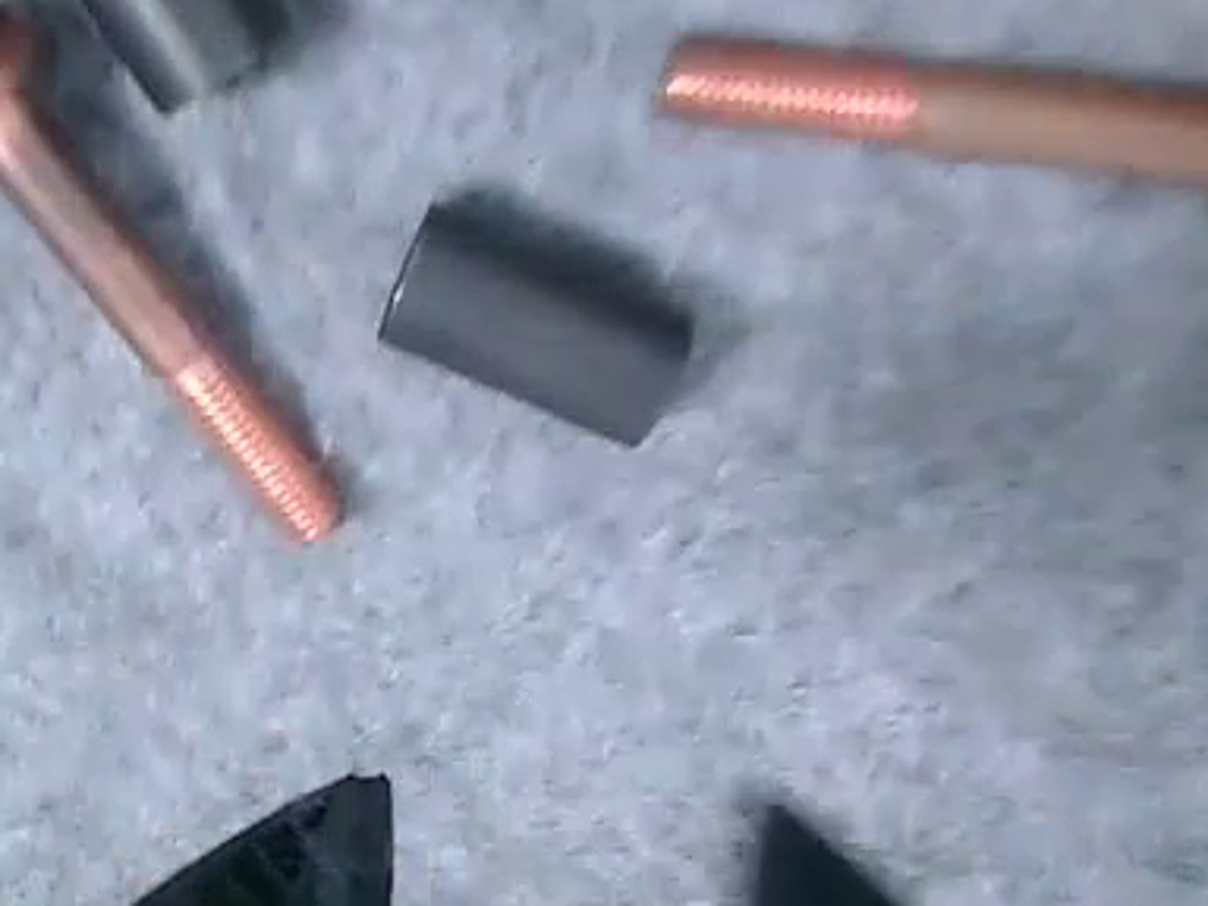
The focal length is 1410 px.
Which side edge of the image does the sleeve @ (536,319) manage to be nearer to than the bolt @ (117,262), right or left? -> right
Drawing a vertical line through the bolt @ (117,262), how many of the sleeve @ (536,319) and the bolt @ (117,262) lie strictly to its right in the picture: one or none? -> one
